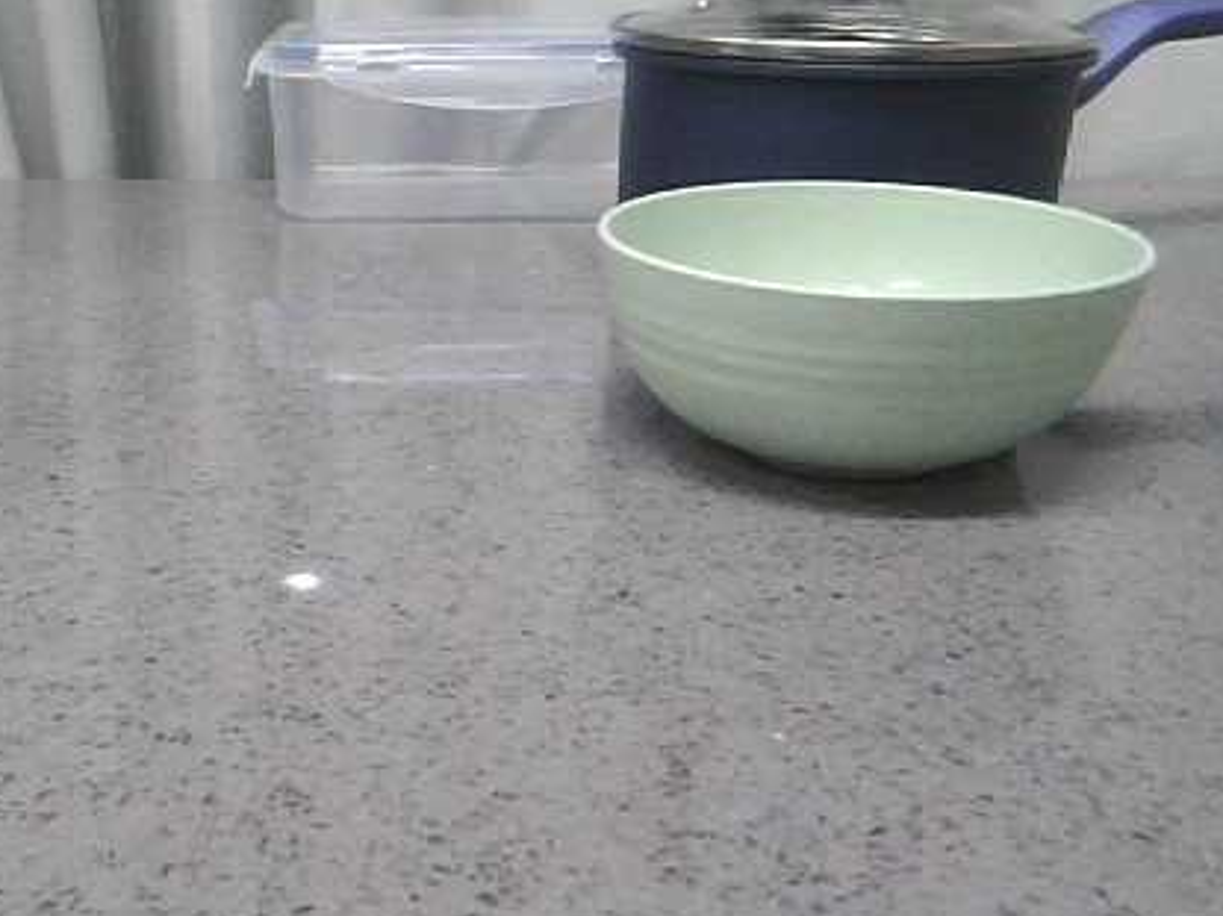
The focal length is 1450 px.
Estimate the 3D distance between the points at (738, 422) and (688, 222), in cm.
9.9
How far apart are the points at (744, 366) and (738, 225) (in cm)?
11.3
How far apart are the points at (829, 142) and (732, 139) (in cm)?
3.2
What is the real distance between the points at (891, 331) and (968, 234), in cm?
12.4
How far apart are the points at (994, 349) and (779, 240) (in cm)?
12.6
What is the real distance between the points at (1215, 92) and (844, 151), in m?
0.405
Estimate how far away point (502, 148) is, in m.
0.800
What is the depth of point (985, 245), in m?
0.412
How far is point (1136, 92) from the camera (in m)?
0.768
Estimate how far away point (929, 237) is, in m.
0.422
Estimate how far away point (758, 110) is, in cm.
48.2
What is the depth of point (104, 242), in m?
0.773
